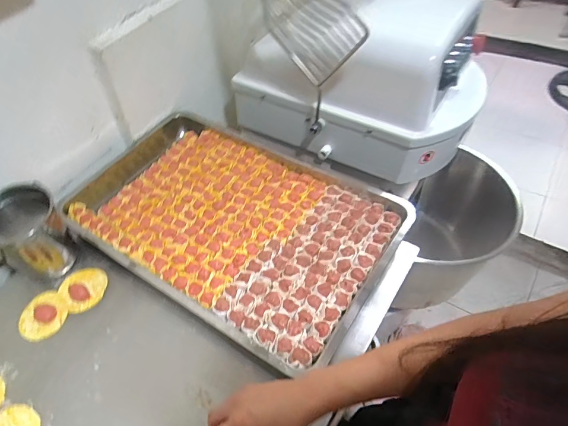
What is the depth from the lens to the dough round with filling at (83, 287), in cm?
65.0
